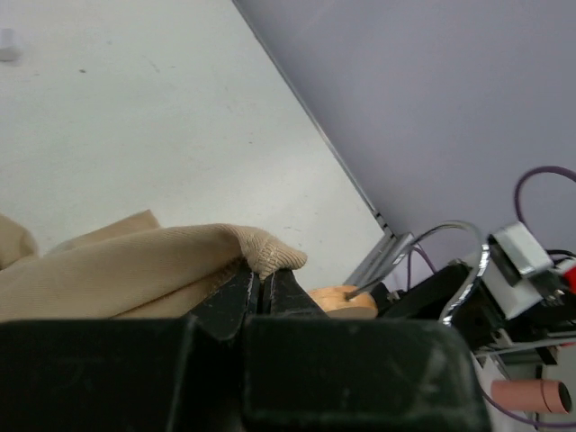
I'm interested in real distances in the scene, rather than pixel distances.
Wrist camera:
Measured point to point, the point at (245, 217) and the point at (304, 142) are 10 in apart.
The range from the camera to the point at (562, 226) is 25 in.
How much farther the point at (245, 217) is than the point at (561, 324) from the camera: 9 in.
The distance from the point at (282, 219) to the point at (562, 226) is 20 in.
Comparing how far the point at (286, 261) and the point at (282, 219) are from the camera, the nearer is the point at (286, 261).
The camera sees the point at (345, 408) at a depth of 1 in.
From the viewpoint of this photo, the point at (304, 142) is 28 in away.
